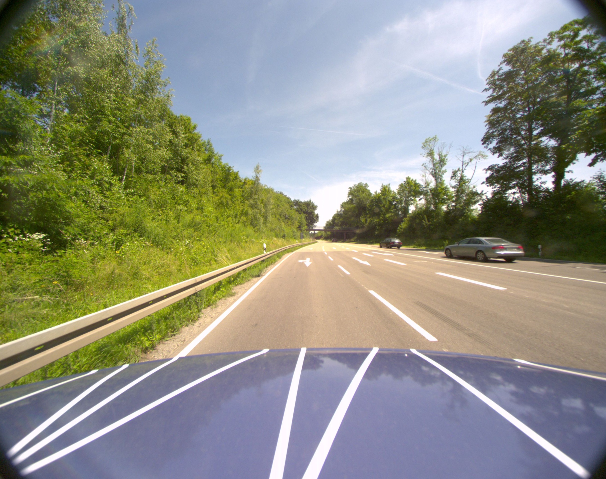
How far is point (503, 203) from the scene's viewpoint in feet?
76.7

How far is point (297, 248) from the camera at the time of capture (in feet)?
105

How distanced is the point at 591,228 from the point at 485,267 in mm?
12534

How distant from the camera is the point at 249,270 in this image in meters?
9.26

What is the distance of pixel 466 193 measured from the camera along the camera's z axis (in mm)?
26572

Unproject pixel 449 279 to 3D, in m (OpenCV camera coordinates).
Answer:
(5.54, 1.44, 8.11)

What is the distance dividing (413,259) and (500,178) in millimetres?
14801

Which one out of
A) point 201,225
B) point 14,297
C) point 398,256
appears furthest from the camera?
point 398,256

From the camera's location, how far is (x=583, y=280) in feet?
24.8

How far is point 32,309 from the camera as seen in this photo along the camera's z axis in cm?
399

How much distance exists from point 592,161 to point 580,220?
14.5ft

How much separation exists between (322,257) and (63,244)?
15108 mm

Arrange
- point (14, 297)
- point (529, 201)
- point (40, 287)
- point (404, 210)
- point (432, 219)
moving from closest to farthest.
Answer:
point (14, 297) < point (40, 287) < point (529, 201) < point (432, 219) < point (404, 210)

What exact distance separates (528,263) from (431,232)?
1054 inches

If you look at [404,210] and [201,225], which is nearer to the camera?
[201,225]

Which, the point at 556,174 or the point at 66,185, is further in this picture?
the point at 556,174

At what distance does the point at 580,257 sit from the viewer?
1469cm

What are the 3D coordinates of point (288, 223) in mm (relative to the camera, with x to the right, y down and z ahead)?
(-4819, -5977, 67206)

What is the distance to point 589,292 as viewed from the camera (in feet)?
19.6

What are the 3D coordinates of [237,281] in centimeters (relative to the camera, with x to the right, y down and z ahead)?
(-249, 147, 791)

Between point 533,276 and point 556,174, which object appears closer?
point 533,276

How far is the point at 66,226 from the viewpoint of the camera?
7052mm

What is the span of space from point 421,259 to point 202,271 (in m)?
14.3
